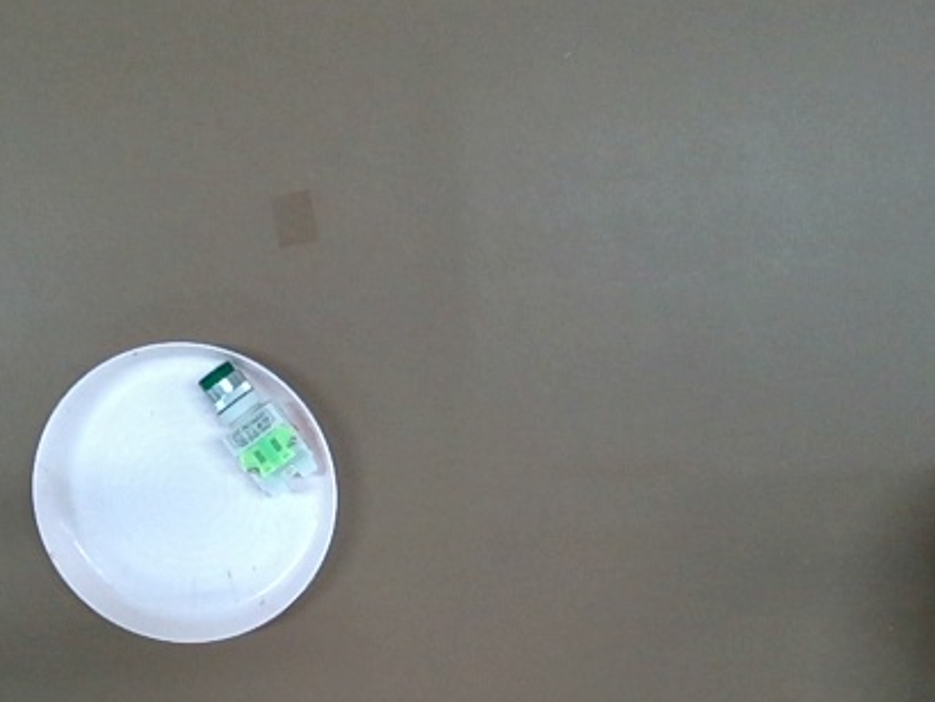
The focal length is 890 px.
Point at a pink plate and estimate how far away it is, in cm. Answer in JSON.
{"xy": [160, 552], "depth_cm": 56.1}
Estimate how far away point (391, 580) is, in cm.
56.3
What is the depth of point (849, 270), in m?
0.525
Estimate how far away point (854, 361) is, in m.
0.534
